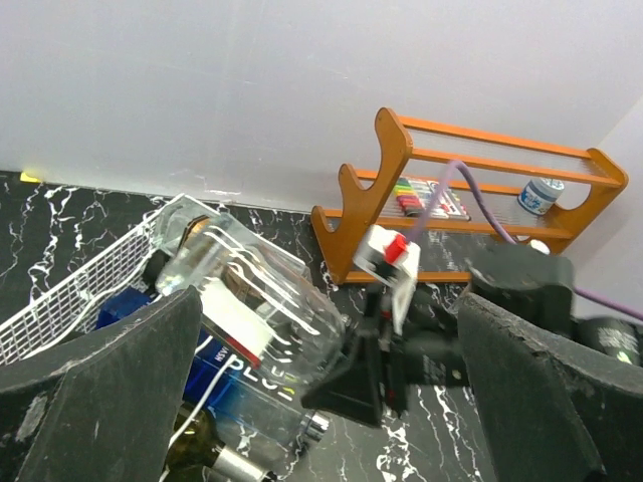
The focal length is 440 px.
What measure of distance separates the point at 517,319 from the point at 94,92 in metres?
0.74

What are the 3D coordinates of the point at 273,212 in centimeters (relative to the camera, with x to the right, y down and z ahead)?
(-9.4, -5.7, 87.5)

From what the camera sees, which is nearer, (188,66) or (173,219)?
(173,219)

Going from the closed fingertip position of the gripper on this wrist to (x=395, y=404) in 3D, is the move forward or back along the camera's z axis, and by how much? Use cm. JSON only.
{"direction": "forward", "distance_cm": 22.1}

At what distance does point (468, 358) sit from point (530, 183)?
33.25 inches

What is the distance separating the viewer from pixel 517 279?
294 millimetres

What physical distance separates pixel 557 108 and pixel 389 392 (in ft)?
2.53

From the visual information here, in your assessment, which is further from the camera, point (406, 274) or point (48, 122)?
point (48, 122)

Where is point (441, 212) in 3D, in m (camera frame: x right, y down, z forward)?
(0.211, -0.050, 0.758)

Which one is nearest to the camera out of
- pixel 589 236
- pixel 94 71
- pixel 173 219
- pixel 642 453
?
pixel 642 453

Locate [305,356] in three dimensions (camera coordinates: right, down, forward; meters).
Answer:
(-0.014, 0.106, 0.398)

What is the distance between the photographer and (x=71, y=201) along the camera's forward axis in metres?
0.73

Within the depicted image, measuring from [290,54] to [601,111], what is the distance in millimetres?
672

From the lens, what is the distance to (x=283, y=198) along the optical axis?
2.929ft

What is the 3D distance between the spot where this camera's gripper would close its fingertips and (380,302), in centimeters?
22.5

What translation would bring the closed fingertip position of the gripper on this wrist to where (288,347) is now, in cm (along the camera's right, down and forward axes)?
(-3.1, 7.9, 24.9)

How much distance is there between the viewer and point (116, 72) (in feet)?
2.19

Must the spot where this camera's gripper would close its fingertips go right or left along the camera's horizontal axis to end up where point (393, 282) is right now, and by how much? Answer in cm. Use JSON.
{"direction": "right", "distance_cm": 5.4}

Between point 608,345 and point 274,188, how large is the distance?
67.2 cm

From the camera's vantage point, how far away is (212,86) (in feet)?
2.34

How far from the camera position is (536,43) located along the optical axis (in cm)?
76.4

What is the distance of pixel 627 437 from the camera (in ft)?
0.20

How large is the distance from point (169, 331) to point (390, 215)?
62.6cm

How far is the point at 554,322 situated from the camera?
295mm

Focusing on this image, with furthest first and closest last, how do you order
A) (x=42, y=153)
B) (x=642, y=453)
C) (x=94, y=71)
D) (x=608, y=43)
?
(x=608, y=43) → (x=42, y=153) → (x=94, y=71) → (x=642, y=453)

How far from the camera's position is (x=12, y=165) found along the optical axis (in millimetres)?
738

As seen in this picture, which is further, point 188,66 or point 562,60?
point 562,60
